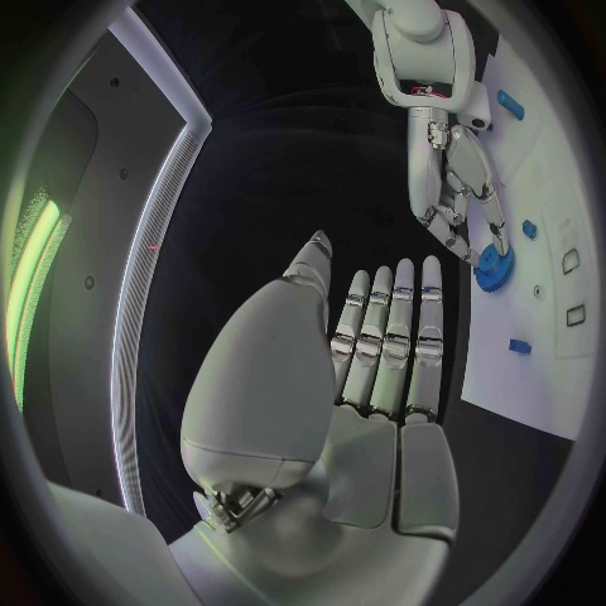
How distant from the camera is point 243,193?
79.3cm

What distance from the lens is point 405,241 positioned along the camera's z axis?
520mm

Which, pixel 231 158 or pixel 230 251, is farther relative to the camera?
pixel 231 158

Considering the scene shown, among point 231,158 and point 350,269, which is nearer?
point 350,269

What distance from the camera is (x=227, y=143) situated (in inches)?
39.62

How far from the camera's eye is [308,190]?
0.674m

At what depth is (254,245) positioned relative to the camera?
69.0 cm

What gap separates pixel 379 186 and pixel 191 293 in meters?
0.946

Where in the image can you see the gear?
[494,268]

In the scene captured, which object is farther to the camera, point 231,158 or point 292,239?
point 231,158

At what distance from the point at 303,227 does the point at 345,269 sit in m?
0.213

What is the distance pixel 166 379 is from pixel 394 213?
1.231m

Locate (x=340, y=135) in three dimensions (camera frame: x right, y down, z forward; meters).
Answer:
(0.175, -0.679, 0.708)

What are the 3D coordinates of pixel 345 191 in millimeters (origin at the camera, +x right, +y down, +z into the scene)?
(157, -357, 624)

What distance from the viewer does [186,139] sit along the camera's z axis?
3.379 ft

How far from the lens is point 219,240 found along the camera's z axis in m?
0.770

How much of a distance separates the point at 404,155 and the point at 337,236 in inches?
18.92

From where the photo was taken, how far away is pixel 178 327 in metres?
0.746
